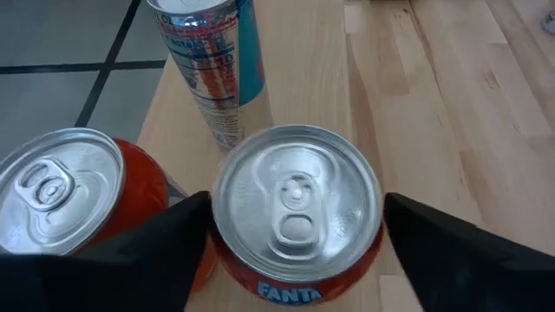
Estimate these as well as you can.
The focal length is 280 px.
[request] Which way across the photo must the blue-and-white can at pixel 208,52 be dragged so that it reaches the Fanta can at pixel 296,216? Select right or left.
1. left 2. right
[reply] 2
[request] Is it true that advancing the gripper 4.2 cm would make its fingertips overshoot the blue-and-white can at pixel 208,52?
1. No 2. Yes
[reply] 1
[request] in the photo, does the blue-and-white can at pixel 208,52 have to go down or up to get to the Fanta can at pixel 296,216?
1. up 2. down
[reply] 2
